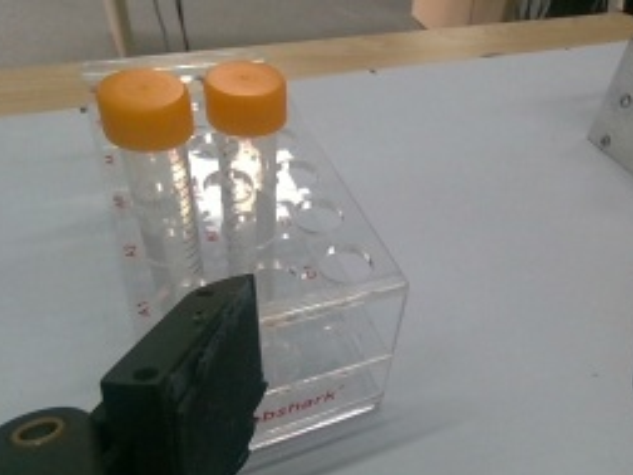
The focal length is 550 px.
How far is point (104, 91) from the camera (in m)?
0.13
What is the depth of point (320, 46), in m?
0.47
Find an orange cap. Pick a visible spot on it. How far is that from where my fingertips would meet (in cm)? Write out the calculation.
Where the fingertips would meet: at (442, 311), depth ~ 11.2 cm
Orange cap: at (144, 99), depth ~ 12.7 cm
Ahead = object depth - fingertip depth = 12.7 - 11.2 = 1.5 cm
Right of the fingertips ~ -6.8 cm
Down from the fingertips ~ -4.9 cm
Straight-line distance = sqrt(ahead**2 + right**2 + down**2) = sqrt(1.5**2 + (-6.8)**2 + (-4.9)**2) = 8.5 cm
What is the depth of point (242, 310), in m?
0.09
